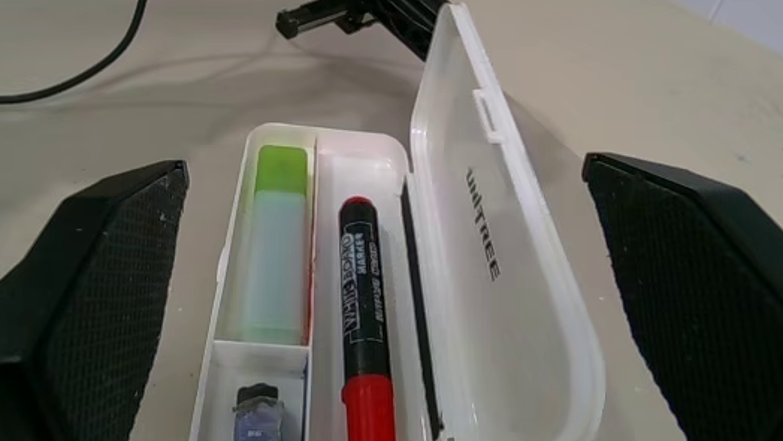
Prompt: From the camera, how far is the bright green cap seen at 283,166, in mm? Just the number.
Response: 313

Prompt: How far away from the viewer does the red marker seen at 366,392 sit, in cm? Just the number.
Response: 22.2

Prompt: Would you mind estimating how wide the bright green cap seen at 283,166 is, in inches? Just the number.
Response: 1.0

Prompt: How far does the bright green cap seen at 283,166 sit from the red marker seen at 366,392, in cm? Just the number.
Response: 12.9

